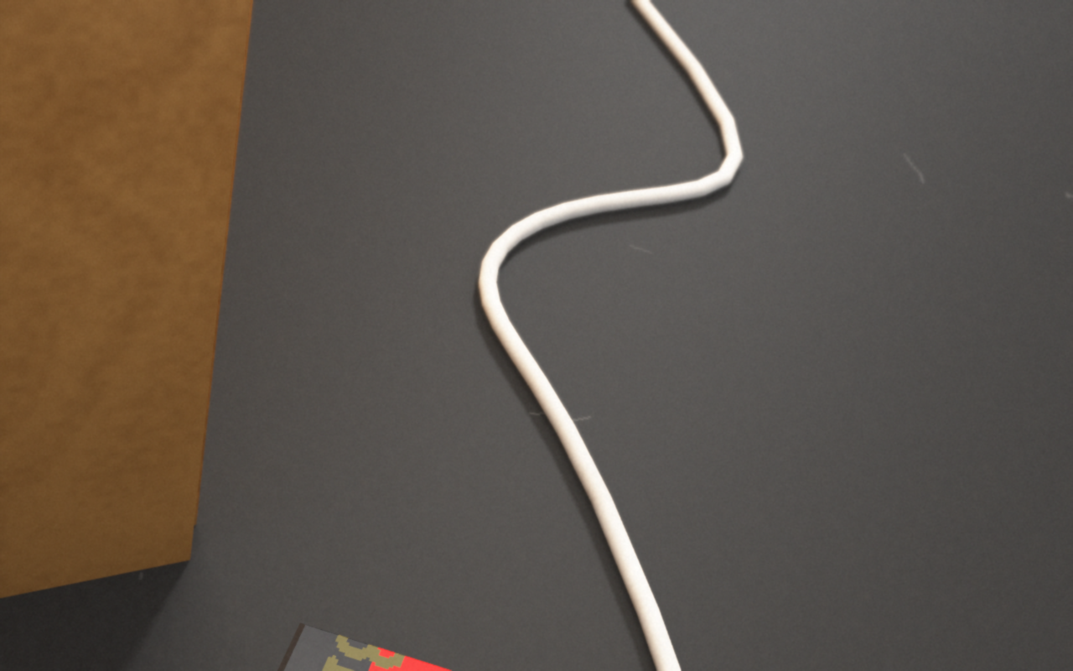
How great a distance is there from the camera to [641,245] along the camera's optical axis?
1.266ft

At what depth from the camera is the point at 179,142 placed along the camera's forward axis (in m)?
0.226

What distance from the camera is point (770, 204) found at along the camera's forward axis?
412 mm

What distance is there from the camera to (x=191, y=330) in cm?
24.9

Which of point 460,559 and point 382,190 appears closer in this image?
point 460,559

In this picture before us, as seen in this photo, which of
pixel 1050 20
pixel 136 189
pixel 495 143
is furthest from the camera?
pixel 1050 20

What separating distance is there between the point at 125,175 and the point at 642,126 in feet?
0.733

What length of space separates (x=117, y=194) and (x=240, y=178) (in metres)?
0.148

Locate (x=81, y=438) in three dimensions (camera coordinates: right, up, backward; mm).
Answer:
(-70, -16, -253)

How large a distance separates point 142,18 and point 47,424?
69 mm

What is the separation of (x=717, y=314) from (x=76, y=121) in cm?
18.5

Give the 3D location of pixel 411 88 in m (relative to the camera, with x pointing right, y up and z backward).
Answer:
(-0.032, 0.063, -0.421)

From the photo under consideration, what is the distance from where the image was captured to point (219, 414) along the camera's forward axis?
311mm

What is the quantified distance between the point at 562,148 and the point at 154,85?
20.3 centimetres

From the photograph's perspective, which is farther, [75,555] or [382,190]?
[382,190]

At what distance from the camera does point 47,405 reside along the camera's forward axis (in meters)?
0.245

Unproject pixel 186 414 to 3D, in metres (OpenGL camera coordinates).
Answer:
(-0.055, -0.012, -0.259)

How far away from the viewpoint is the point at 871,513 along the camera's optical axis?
32.7 centimetres

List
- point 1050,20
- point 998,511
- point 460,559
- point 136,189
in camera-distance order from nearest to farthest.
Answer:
1. point 136,189
2. point 460,559
3. point 998,511
4. point 1050,20

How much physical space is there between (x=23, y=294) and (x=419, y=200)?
0.524 feet

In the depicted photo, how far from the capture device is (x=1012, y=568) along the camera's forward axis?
1.059 feet

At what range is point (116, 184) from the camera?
226mm
